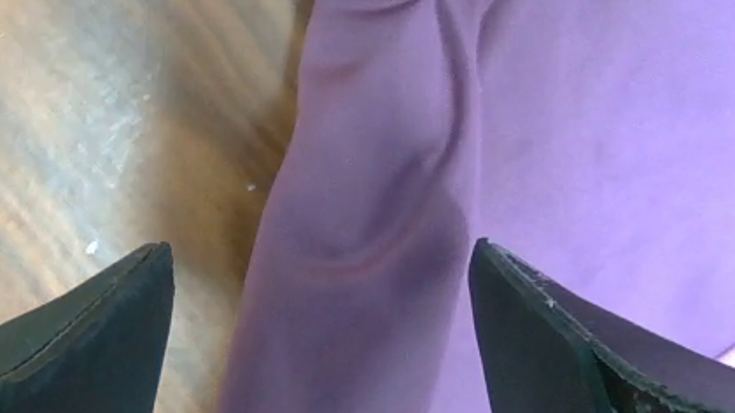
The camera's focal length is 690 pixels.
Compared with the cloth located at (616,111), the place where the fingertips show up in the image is lower.
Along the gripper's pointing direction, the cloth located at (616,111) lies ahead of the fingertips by 5.4 cm.
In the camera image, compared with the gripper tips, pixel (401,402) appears lower.
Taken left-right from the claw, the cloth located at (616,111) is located 8.2 cm right.
